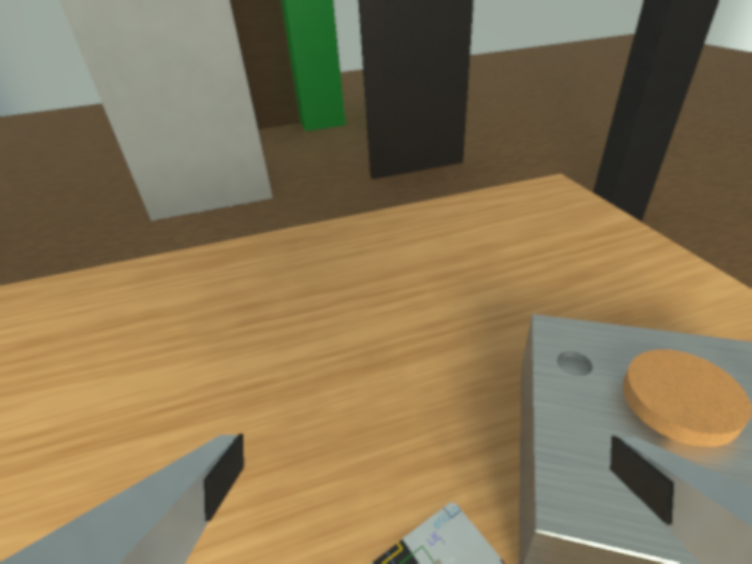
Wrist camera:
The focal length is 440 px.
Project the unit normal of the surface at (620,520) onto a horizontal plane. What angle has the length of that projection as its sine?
0°
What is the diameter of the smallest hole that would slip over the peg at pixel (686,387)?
5 cm
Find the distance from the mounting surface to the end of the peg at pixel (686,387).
1 cm
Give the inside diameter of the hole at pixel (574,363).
2 cm
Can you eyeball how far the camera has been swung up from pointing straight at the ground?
53°
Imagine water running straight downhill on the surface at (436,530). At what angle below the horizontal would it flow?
0°
